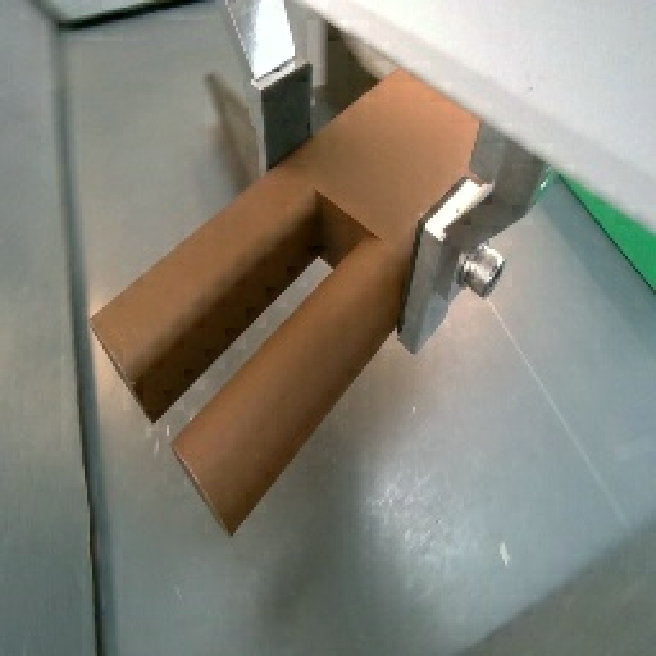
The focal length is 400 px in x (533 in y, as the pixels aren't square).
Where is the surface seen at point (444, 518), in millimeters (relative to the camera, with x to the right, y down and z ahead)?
(63, 72, 203)

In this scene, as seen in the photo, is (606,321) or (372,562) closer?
(372,562)

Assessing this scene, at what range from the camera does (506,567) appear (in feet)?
0.635

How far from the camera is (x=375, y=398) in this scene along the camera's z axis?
0.232 m

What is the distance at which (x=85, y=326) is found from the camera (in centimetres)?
25.0

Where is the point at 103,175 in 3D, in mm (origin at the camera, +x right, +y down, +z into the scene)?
(-169, -91, 311)

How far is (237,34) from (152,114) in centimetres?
25.0

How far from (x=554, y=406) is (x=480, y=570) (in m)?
0.088

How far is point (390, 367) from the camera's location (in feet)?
0.790

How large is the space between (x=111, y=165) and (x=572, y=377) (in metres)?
0.348

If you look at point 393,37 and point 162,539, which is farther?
point 162,539

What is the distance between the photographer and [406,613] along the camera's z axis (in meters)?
0.184

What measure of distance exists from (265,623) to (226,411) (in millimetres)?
113

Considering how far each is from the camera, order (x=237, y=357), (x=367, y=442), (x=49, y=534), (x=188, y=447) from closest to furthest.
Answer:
(x=188, y=447)
(x=49, y=534)
(x=367, y=442)
(x=237, y=357)

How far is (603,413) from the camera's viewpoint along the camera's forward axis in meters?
0.229

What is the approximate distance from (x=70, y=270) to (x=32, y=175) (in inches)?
2.52

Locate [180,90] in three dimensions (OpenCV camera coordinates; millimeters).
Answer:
(-127, -163, 362)

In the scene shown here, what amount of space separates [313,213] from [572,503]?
0.177 meters

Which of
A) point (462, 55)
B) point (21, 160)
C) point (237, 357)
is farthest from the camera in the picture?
point (21, 160)

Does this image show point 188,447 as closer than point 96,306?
Yes

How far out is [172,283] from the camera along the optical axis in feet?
0.415

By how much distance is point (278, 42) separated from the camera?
142mm

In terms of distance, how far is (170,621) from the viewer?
18.2 cm
